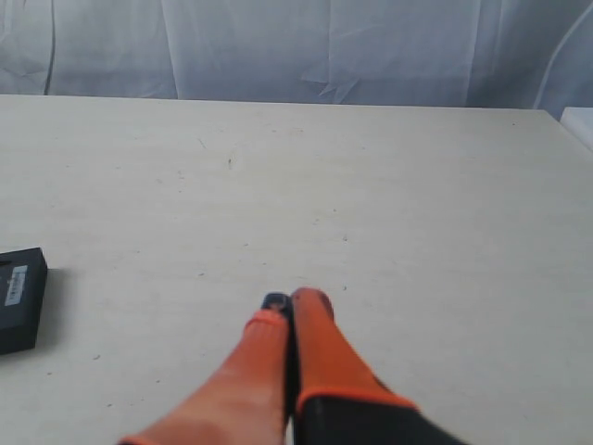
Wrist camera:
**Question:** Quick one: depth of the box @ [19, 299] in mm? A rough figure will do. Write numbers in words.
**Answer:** three hundred twenty-three millimetres

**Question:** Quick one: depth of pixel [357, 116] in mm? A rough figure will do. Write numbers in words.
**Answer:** six hundred thirty-five millimetres

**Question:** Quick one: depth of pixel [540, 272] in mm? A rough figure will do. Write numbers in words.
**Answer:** three hundred eighty-nine millimetres

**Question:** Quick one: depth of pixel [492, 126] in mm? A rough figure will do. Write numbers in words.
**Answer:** six hundred fourteen millimetres

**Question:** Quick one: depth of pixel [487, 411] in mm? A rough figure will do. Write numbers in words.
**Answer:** two hundred eighty-seven millimetres

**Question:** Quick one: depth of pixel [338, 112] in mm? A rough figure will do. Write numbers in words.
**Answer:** six hundred forty-six millimetres

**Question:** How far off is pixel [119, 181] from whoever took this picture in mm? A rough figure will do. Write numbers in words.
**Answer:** four hundred ninety-two millimetres

